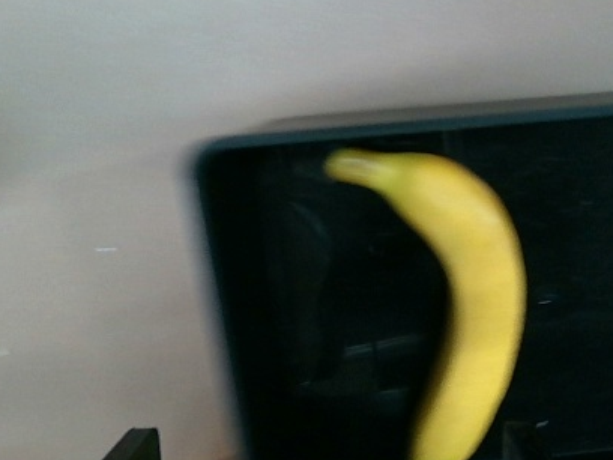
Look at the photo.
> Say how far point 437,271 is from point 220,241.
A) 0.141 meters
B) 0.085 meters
A
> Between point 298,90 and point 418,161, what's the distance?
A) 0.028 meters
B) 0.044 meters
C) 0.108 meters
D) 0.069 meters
D
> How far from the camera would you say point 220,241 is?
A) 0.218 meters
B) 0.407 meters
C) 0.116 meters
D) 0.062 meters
A
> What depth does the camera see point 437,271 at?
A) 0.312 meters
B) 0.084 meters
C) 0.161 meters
A
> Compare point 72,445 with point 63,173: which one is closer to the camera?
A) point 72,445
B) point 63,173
B
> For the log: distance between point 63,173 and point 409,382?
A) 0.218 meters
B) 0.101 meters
A
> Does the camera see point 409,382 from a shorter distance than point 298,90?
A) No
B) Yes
A
